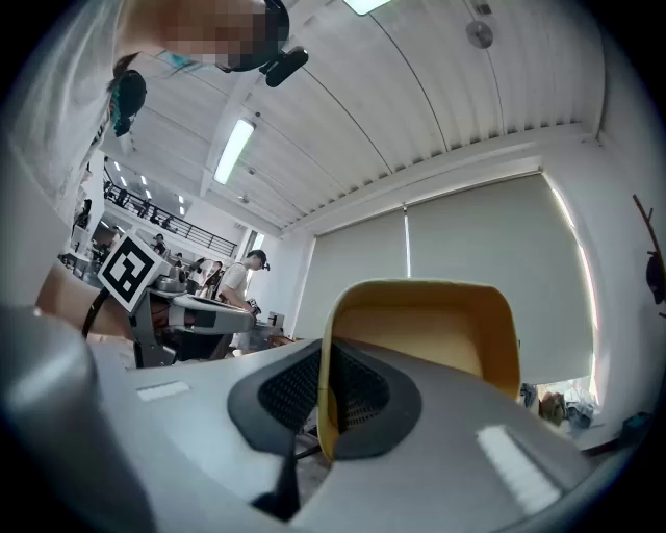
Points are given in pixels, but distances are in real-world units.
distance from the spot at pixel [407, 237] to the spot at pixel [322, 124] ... 1.54 metres.
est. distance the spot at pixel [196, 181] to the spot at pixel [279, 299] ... 2.74 metres.
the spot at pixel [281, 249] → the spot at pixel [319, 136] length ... 2.41 metres.
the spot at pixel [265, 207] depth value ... 2.83 metres.
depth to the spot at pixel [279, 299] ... 2.74 metres.
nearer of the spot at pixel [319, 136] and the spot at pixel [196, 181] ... The spot at pixel [319, 136].
